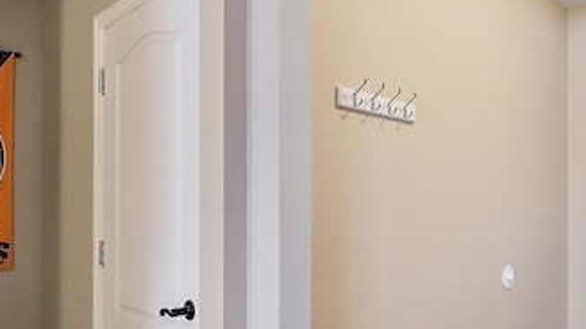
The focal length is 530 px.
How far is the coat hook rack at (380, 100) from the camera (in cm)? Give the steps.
Edges: (334, 89), (416, 107)
Actual span ~ 32.9 cm
Apparent span = sqrt((416 - 334)**2 + (107 - 89)**2) = 84 px
Depth = focal length * actual span / apparent span = 530 * 32.9 / 84 = 207.6 cm
